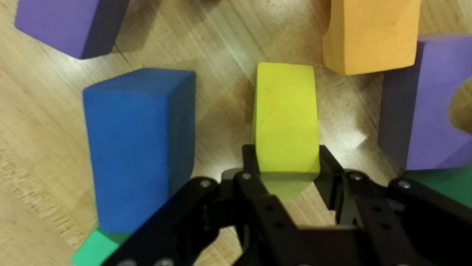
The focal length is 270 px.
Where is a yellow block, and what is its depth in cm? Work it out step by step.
Position in the image: (287, 110)
Opposite edges: (254, 131), (318, 129)
Size in the image = √((318 - 254)² + (131 - 129)²) = 64 px
Real size ≈ 3.8 cm
Depth = focal length × real size / size in the image = 270 × 3.8 / 64 = 16.0 cm
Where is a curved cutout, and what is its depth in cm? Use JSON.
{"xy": [439, 107], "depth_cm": 15.1}
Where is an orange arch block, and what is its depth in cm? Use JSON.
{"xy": [379, 36], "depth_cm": 14.0}
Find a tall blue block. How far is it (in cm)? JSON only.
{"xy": [129, 147], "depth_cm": 12.4}
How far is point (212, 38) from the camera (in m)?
0.180
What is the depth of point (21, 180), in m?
0.223
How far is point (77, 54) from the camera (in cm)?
14.9
